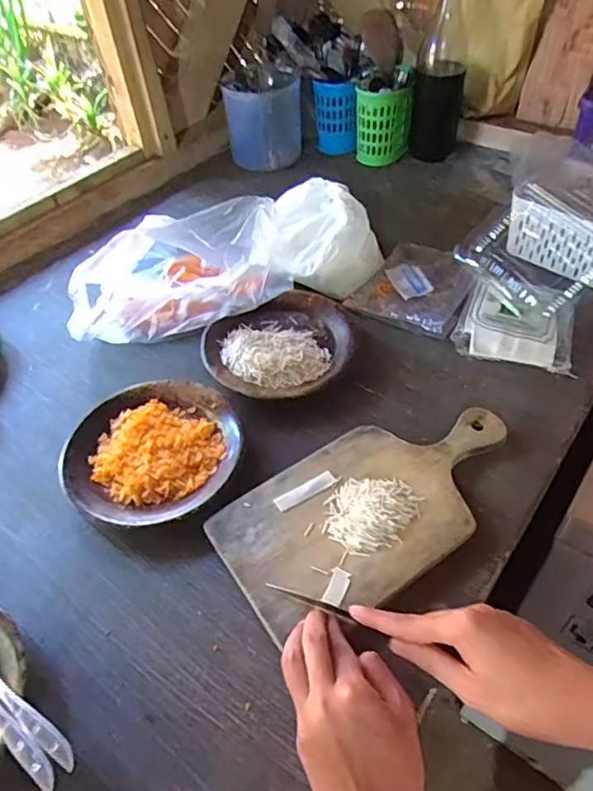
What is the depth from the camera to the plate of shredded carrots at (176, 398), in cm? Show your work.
Edges: (60, 452), (241, 452)
Physical size across the line of sight ~ 19.3 cm
Apparent size = 241 - 60 = 181 px
Focal length ~ 560 px
Distance = focal length * physical size / apparent size = 560 * 19.3 / 181 = 59.7 cm
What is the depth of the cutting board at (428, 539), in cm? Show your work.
Edges: (240, 590), (506, 426)
Physical size across the line of sight ~ 30.5 cm
Apparent size = sqrt((506 - 240)**2 + (590 - 426)**2) = 312 px
Distance = focal length * physical size / apparent size = 560 * 30.5 / 312 = 54.7 cm
